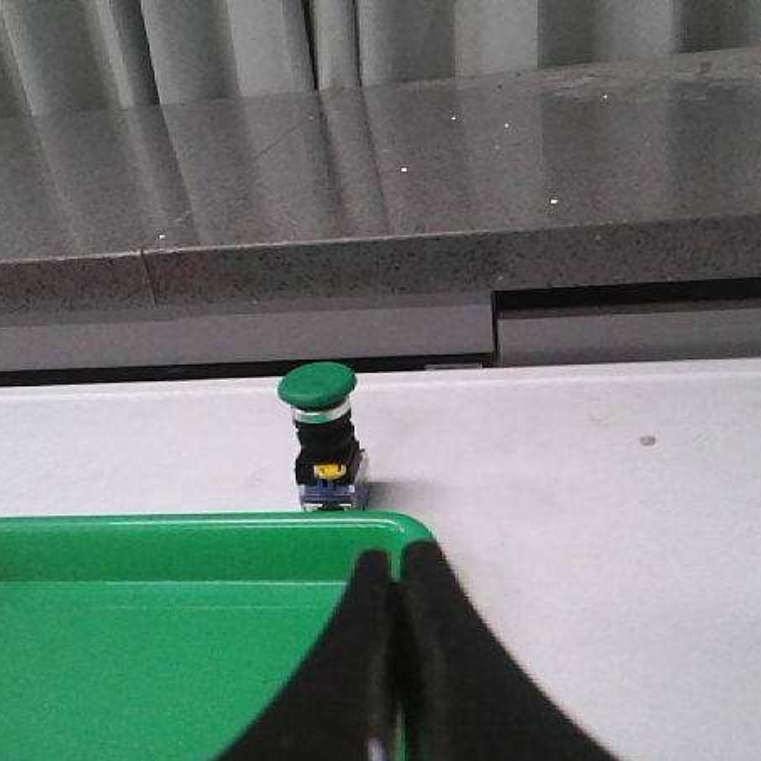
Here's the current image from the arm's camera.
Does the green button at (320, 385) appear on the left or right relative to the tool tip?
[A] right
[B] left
[B] left
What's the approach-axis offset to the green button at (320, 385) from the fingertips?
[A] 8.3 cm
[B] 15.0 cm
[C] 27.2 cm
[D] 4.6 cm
[C] 27.2 cm
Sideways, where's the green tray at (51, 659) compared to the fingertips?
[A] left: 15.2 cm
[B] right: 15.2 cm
[A] left: 15.2 cm
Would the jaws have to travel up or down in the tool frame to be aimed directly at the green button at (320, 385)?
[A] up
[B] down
[B] down
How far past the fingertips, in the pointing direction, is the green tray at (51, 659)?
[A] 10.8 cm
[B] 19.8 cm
[B] 19.8 cm
